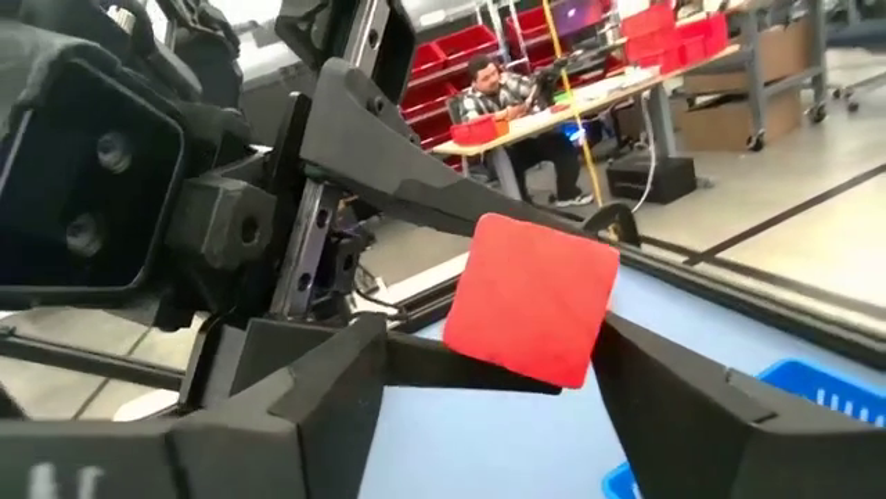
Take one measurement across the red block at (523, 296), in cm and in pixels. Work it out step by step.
Actual span: about 2.9 cm
Edges: (461, 277), (601, 321)
Span in pixels = sqrt((601 - 461)^2 + (321 - 277)^2) = 147 px
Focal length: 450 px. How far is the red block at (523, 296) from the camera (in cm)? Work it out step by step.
Depth = focal length * actual span / span in pixels = 450 * 2.9 / 147 = 8.9 cm
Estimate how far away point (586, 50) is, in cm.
356.1
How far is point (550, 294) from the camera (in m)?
0.089
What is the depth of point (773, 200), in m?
2.280
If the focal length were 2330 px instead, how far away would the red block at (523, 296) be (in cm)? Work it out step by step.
Depth = focal length * actual span / span in pixels = 2330 * 2.9 / 147 = 46.0 cm
